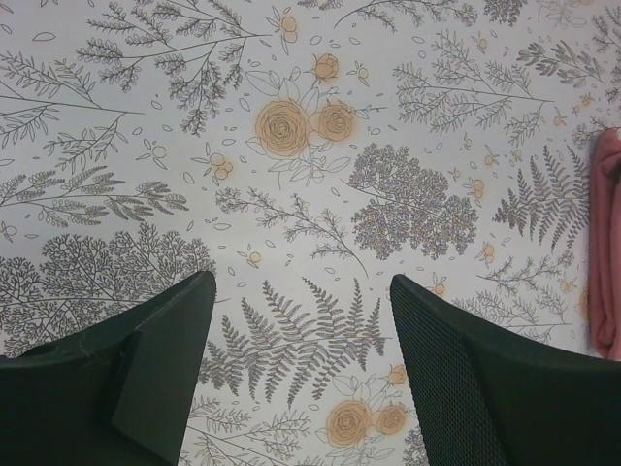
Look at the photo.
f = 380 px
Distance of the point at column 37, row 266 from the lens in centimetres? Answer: 22.8 centimetres.
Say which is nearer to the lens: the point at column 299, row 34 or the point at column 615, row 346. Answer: The point at column 299, row 34.
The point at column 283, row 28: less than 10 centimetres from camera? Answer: No.
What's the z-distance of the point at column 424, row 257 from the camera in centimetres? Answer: 31.6 centimetres.
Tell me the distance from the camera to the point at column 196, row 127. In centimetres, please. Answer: 24.9 centimetres.
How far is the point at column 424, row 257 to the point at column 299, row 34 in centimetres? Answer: 19.7 centimetres.
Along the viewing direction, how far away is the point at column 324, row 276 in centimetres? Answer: 28.9 centimetres.
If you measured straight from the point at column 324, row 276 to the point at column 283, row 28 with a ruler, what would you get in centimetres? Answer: 17.8 centimetres.
